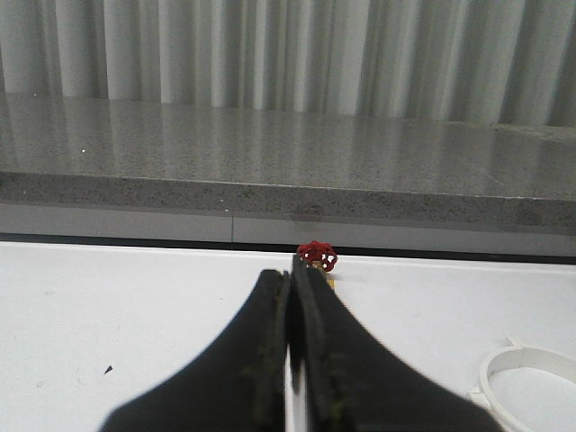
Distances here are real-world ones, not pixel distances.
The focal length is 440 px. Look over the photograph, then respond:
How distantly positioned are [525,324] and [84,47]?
1110mm

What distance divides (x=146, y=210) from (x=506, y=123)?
98.5cm

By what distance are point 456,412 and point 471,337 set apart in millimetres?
433

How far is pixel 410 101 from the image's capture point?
3.797 ft

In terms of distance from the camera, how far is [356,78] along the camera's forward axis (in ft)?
3.63

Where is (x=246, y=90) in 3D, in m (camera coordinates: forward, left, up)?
(1.134, 0.109, 0.271)

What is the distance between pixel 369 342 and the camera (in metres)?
0.08

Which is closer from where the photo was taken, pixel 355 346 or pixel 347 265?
pixel 355 346

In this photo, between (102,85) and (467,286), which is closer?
(467,286)

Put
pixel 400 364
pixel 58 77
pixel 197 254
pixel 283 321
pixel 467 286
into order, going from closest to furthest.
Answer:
pixel 400 364 → pixel 283 321 → pixel 467 286 → pixel 197 254 → pixel 58 77

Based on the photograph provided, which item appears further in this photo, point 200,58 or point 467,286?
point 200,58

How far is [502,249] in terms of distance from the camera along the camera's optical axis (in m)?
0.60

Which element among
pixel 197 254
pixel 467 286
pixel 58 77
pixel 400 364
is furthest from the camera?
pixel 58 77

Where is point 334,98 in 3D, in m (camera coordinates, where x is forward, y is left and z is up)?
(1.149, -0.118, 0.254)

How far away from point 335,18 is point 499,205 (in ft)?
2.29

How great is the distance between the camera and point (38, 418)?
0.33 meters

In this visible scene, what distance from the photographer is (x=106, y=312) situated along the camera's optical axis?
1.486 feet

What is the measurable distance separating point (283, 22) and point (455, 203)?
0.71 metres

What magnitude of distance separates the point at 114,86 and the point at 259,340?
116.9 centimetres

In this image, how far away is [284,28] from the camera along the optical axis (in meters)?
1.08

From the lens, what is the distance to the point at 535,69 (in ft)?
3.73

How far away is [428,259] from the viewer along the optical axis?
1.970ft

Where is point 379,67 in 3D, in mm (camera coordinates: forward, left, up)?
(1131, -231, 327)
